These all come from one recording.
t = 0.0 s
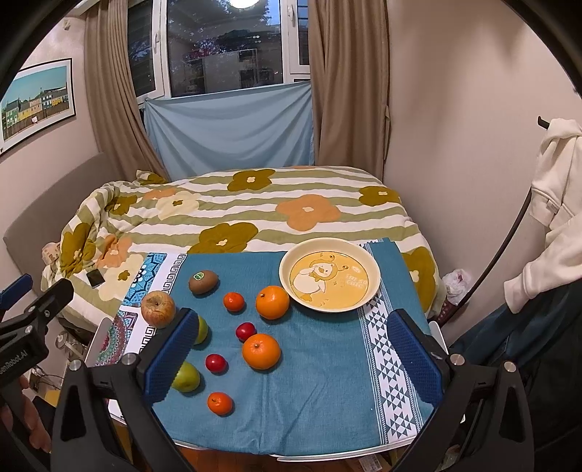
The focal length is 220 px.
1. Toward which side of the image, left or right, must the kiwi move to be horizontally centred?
Right.
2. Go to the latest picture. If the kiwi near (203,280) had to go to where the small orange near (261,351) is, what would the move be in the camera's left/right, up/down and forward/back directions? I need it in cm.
Right by 13.3 centimeters; down by 8.5 centimeters; back by 11.9 centimeters.
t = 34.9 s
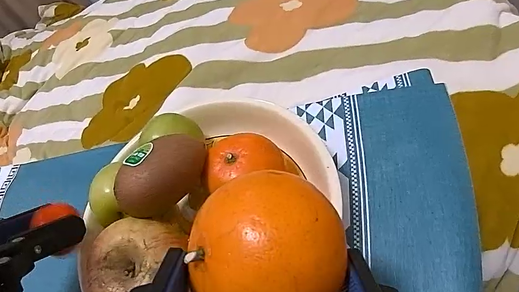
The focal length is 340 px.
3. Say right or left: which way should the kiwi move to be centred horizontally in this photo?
Right.
